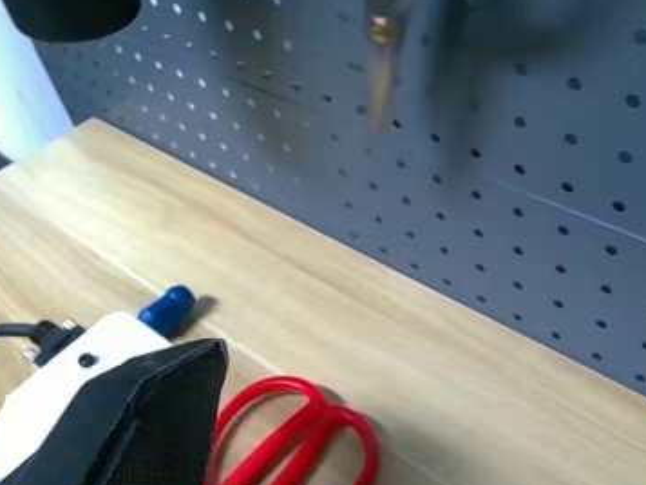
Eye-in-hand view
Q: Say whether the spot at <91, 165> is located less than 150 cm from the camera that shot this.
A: Yes.
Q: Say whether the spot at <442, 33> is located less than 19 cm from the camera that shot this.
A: No.
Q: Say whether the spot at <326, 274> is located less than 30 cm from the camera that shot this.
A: No.
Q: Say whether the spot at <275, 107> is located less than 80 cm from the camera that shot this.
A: Yes.
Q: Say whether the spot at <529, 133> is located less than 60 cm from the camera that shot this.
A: Yes.
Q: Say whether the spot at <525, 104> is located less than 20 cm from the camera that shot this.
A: No.
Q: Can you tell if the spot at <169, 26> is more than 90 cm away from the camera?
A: No.
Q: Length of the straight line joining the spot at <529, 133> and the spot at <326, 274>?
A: 18.7 cm.
